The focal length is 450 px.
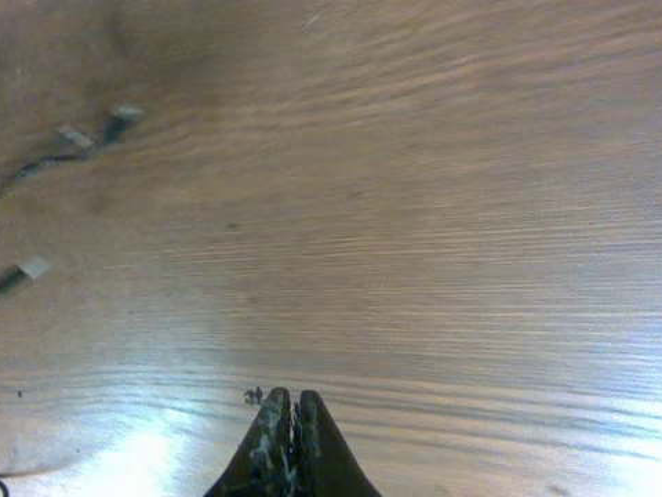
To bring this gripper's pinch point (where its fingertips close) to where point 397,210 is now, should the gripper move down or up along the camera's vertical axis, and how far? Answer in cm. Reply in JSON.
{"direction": "up", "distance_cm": 5.3}

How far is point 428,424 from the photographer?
0.234 meters

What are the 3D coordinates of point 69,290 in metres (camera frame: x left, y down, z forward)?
(0.179, 0.029, 0.293)

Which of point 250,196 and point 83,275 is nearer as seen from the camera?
point 250,196

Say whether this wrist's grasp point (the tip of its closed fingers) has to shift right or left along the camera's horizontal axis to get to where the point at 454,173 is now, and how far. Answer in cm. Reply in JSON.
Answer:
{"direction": "right", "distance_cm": 6.3}

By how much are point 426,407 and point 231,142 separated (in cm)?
17.2

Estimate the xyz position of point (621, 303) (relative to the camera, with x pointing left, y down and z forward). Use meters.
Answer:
(-0.123, 0.023, 0.199)

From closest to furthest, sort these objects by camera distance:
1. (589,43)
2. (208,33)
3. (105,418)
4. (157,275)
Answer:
(589,43) → (208,33) → (157,275) → (105,418)

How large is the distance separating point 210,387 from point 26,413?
177 mm

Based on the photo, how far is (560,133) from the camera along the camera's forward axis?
7.61 inches

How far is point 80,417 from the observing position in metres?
0.312

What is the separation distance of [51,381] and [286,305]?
0.672ft

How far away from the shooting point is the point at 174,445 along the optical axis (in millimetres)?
290

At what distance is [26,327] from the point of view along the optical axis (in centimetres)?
31.2

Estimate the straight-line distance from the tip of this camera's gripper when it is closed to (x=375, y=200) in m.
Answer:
0.142

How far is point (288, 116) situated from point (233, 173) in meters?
0.043

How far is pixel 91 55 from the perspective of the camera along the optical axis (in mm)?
253

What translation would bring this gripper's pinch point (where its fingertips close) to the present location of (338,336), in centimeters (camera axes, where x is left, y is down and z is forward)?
(-1.1, 1.2, 14.5)

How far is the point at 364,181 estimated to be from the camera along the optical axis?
22.1 centimetres

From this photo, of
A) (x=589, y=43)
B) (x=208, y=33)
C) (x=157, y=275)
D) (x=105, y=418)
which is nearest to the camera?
(x=589, y=43)

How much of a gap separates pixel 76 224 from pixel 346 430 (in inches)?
8.34

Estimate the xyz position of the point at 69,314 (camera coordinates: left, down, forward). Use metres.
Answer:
(0.181, 0.045, 0.296)

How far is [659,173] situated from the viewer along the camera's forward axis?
0.611 feet

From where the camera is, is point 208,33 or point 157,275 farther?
point 157,275

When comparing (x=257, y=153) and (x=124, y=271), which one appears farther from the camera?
(x=124, y=271)

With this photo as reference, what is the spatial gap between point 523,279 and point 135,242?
0.216 meters

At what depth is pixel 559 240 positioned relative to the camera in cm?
20.1
